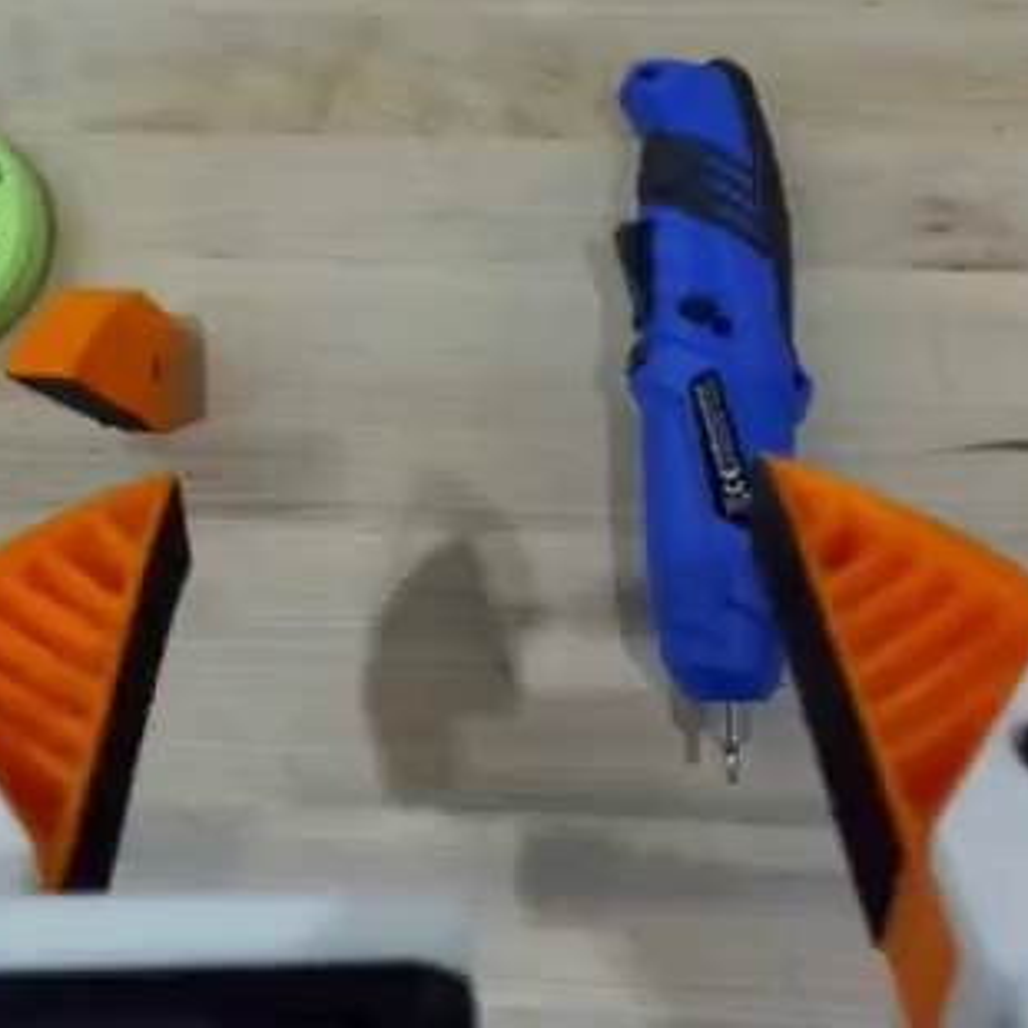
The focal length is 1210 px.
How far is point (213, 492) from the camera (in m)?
0.410
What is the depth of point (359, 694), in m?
0.395
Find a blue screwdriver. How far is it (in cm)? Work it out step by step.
Location: (717, 379)
Edge pixels: (689, 63), (749, 704)
Size in the image = sqrt((749 - 689)^2 + (704 - 63)^2) = 644 px
True size: about 20.0 cm
Distance = focal length * true size / size in the image = 1210 * 20.0 / 644 = 37.6 cm
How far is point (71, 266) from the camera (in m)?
0.428
